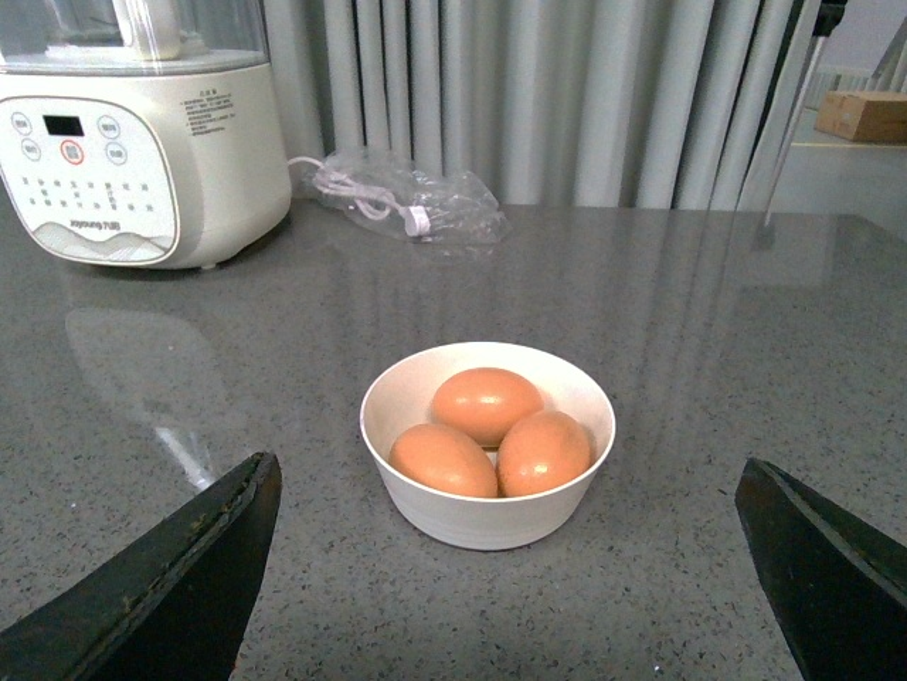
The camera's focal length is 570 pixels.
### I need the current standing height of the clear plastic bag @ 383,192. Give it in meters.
0.061

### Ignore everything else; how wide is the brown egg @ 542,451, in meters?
0.046

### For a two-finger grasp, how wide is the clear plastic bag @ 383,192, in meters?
0.075

